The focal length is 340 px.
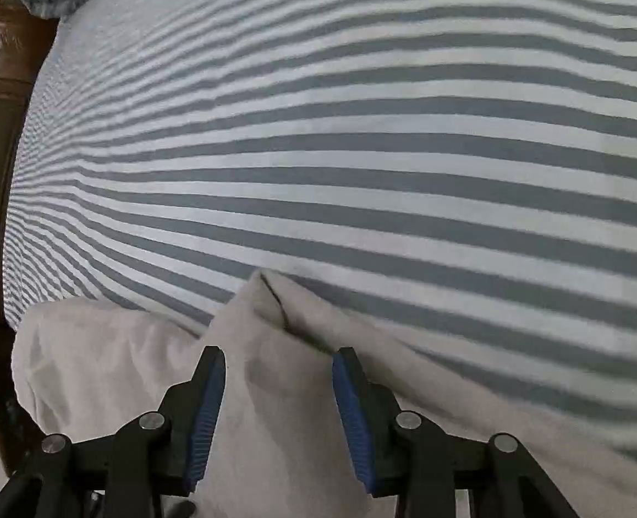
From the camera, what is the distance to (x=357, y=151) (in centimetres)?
16.1

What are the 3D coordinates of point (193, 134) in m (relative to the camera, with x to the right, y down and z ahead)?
(-0.091, -0.094, 0.229)

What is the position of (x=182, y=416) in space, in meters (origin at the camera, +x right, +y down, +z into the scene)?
(-0.035, 0.042, 0.077)

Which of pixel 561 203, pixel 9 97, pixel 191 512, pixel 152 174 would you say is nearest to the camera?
pixel 561 203

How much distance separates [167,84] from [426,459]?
0.326m

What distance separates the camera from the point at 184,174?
229 millimetres

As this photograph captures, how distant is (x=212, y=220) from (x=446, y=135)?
0.483 ft

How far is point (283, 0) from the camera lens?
0.644ft

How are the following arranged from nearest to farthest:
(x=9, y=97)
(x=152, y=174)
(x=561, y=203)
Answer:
(x=561, y=203) → (x=152, y=174) → (x=9, y=97)

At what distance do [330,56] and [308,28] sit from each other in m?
0.034

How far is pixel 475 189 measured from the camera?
0.132m

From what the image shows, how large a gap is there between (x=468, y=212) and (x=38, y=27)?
129.2 centimetres

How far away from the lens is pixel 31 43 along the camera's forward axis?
2.014ft

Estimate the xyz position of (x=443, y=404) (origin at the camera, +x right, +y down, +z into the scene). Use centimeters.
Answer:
(5.5, 6.0, 12.8)

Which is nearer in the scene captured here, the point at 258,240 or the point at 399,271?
the point at 399,271

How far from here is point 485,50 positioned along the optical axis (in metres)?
0.127

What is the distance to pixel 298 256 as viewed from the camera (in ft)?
0.567

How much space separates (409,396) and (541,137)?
0.123 m

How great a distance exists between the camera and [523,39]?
0.116 meters

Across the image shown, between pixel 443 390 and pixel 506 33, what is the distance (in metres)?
0.169

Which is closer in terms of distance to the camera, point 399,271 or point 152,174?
point 399,271

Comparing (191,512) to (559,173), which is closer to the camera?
(559,173)

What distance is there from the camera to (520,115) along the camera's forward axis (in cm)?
12.1
